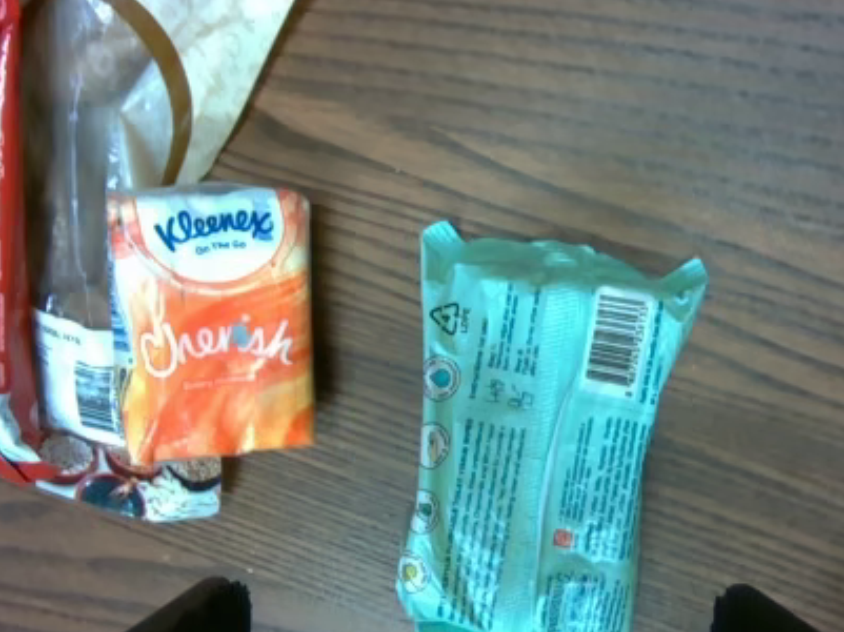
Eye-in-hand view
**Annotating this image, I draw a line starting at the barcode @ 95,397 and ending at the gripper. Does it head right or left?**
Right

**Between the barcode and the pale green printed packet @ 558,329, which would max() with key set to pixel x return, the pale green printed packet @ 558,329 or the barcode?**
The pale green printed packet

